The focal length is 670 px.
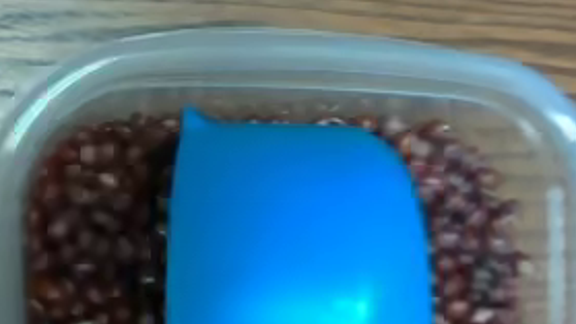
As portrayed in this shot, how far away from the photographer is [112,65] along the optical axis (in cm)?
13.7

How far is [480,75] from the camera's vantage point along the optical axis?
0.176 metres

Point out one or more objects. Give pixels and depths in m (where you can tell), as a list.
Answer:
- clear plastic tub (572, 240)
- maroon beans (87, 300): 0.159 m
- small blue scoop (300, 300)

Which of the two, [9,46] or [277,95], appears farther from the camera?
[9,46]

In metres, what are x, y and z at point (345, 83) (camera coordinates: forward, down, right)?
(0.167, -0.018, 0.013)

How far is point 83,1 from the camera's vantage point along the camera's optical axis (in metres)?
0.205

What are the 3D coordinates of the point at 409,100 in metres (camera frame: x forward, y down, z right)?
(0.184, -0.015, 0.030)

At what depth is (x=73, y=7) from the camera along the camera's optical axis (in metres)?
0.204

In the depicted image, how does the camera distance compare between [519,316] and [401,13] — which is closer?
[519,316]

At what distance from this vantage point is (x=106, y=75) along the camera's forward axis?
13.6 cm

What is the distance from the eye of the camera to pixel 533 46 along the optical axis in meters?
0.277

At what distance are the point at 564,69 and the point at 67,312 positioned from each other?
0.704 feet

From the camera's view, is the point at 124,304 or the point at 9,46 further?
the point at 9,46

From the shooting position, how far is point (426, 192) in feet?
0.648

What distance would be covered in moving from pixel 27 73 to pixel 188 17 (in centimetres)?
5.5

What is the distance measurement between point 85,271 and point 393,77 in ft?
0.289

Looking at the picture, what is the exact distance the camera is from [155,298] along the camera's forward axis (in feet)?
0.545

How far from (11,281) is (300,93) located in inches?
3.26
